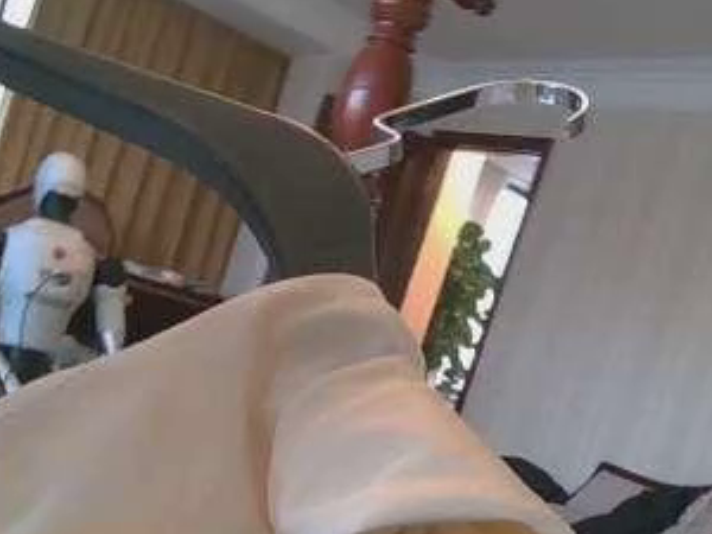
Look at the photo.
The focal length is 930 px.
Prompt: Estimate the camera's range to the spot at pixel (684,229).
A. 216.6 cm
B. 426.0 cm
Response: B.

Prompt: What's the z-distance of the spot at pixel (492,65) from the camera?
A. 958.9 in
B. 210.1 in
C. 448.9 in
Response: B.

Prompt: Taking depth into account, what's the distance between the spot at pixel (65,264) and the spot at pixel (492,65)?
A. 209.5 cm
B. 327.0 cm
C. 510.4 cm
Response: B.

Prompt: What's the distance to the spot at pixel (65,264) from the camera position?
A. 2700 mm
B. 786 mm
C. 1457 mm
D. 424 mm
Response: A.

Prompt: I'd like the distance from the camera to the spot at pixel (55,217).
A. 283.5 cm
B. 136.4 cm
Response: A.

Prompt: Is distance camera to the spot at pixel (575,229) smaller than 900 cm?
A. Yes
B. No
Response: A.

